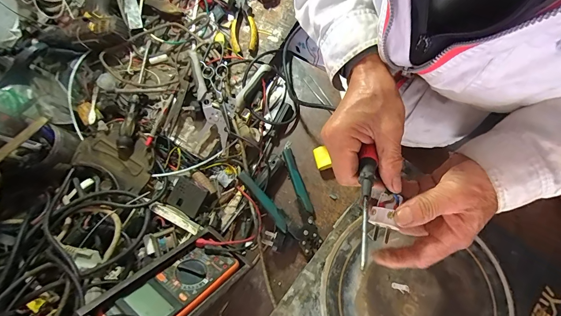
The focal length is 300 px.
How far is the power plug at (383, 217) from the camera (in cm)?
29.4
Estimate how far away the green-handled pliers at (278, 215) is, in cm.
52.4
